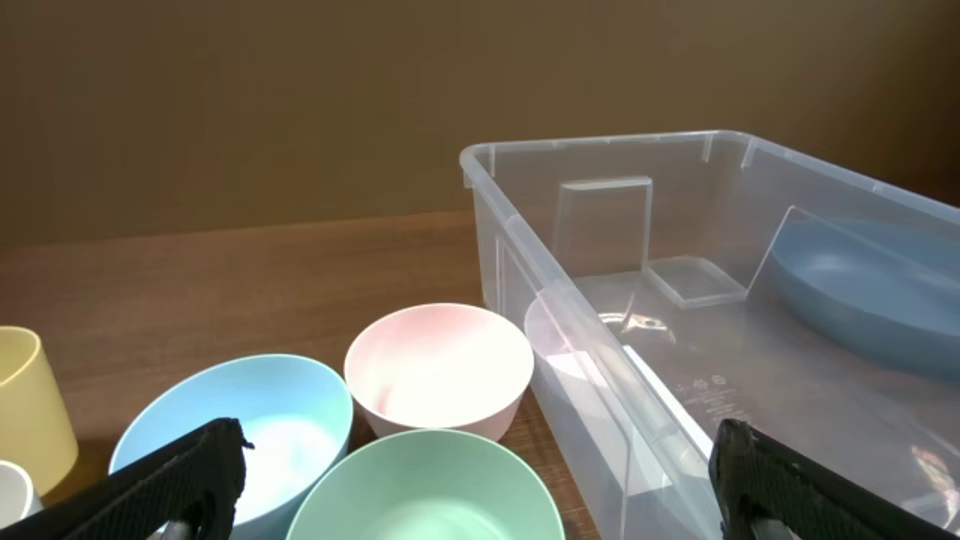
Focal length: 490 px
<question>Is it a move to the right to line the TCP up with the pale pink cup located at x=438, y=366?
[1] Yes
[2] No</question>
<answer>2</answer>
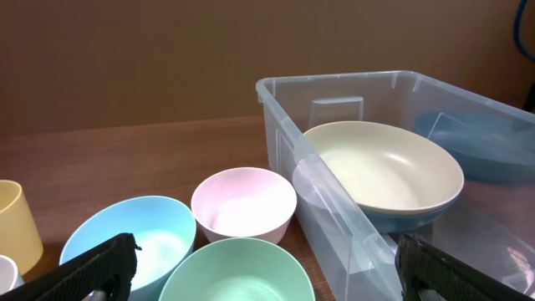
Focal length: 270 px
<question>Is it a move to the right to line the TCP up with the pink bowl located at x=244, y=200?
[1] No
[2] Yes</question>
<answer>1</answer>
